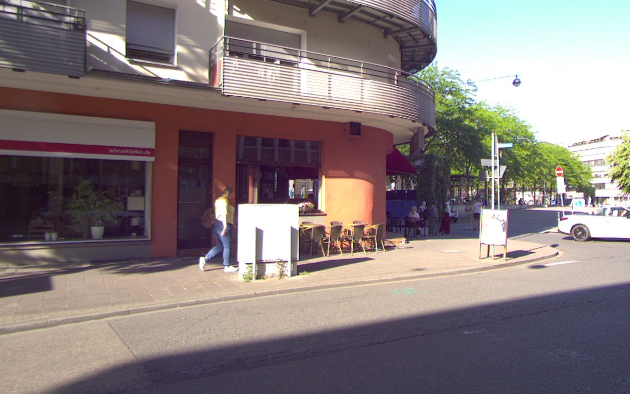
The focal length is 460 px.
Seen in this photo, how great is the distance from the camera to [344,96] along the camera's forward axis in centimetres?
1230

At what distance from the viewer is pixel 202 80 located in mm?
11784

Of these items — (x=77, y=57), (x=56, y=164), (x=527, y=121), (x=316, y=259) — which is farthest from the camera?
(x=527, y=121)

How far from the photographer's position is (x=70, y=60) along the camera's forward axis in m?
9.28

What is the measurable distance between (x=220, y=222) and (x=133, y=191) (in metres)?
3.85

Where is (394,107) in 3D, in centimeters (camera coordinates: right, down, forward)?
(232, -250, 1316)

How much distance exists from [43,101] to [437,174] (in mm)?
29949

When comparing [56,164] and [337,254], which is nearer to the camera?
[337,254]

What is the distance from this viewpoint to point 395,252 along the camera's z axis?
40.1 ft

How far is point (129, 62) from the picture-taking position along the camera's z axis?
36.1 feet

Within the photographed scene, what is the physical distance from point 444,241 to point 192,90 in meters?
9.32

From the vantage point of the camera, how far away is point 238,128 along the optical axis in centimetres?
1243

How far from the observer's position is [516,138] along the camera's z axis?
62132 millimetres

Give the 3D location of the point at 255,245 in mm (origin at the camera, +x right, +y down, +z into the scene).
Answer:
(-1132, 887, 8913)

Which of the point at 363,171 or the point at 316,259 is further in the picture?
the point at 363,171

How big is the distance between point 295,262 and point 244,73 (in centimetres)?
450

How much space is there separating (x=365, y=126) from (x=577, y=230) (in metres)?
10.6

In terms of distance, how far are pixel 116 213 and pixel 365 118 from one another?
780 centimetres

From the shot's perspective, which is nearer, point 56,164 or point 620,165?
point 56,164

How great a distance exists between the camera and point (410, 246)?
44.7 ft

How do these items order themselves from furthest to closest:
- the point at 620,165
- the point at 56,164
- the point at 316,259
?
the point at 620,165 > the point at 56,164 > the point at 316,259

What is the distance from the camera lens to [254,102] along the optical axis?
1187 centimetres

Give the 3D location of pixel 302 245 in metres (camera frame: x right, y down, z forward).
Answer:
(-0.35, 1.35, 13.35)
